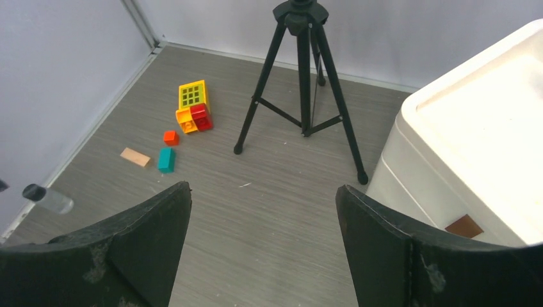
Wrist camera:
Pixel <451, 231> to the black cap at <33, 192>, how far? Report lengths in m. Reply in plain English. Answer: From pixel <451, 231> to the black cap at <33, 192> it is 0.667m.
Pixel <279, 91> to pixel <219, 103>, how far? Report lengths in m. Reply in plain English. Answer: From pixel <279, 91> to pixel <219, 103> it is 0.147m.
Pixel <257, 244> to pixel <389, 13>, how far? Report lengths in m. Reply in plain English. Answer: From pixel <257, 244> to pixel <389, 13> it is 0.496m.
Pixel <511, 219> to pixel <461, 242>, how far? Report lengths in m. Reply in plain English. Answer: From pixel <511, 219> to pixel <461, 242> it is 0.219m.
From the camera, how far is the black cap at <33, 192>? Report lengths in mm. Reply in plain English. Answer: The black cap at <33, 192> sits 509mm from the camera.
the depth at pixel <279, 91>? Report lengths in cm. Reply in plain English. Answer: From where the picture was taken, pixel <279, 91> is about 66.7cm away.
